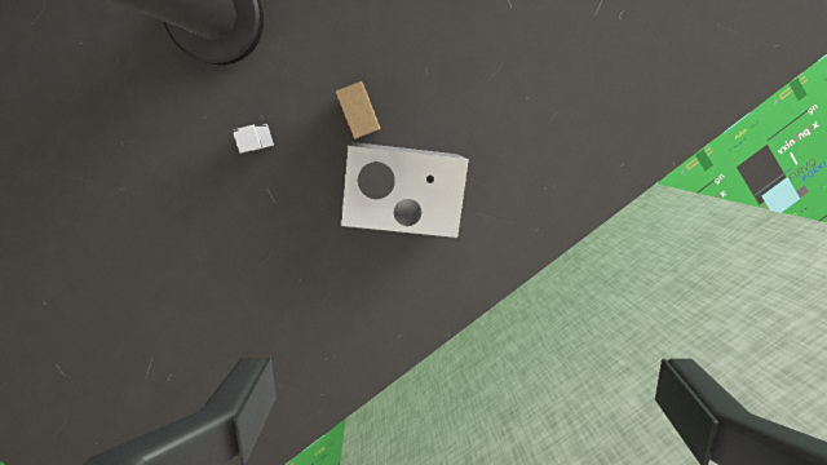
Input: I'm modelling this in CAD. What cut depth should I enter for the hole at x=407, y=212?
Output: 5.0 cm.
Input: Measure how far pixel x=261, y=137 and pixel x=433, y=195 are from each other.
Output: 17.3 cm.
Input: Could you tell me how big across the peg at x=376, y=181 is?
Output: 3.4 cm.
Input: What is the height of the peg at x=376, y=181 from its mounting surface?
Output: 0.7 cm.
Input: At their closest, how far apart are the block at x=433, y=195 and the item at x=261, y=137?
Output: 8.1 cm.
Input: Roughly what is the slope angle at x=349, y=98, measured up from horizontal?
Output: 0°.
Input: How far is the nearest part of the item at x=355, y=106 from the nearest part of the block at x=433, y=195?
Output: 0.6 cm.
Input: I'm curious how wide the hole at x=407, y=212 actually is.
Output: 2.7 cm.
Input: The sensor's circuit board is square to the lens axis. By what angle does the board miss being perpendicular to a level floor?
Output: 76°.
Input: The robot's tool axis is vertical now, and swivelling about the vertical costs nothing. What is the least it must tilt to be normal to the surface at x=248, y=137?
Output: 1°.
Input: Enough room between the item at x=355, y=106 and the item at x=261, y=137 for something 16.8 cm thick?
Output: No.
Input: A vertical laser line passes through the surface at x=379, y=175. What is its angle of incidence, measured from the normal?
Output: 0°.
